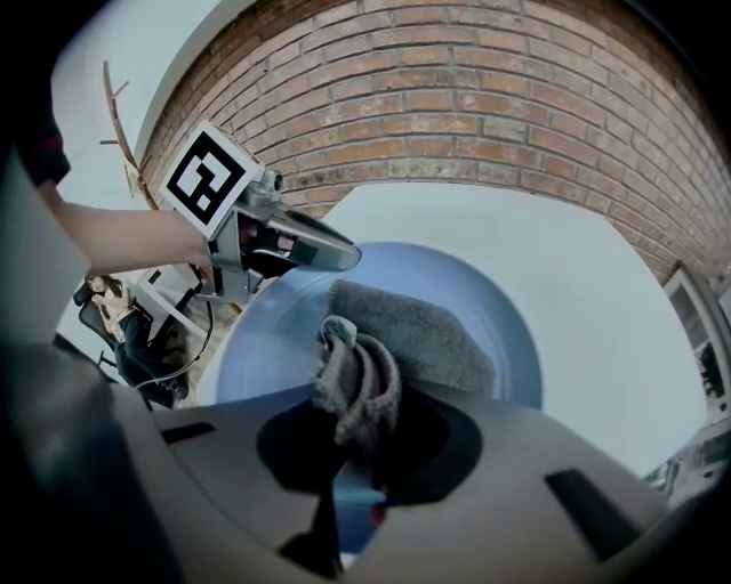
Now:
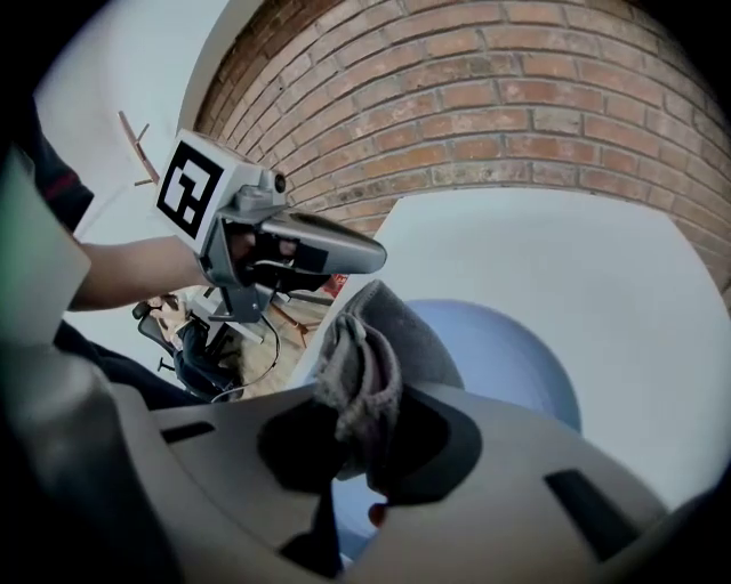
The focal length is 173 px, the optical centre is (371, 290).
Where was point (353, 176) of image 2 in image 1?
[316, 161]
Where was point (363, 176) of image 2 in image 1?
[326, 162]
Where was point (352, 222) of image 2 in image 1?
[310, 208]
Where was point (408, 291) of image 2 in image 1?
hidden
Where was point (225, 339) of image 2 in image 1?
[169, 334]
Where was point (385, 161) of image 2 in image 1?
[347, 150]
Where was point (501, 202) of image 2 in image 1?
[447, 193]
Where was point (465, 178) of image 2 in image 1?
[418, 172]
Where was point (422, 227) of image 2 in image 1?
[373, 207]
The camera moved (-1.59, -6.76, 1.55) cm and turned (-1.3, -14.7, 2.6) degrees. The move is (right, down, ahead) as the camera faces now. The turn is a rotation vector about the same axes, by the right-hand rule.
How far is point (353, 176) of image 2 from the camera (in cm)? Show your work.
Match in image 1: (316, 161)
Lens distortion: too large to triangulate
Depth by eye ≈ 46.9 cm
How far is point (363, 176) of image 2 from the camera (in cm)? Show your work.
Match in image 1: (326, 162)
Lens distortion: too large to triangulate
Depth by eye ≈ 45.8 cm
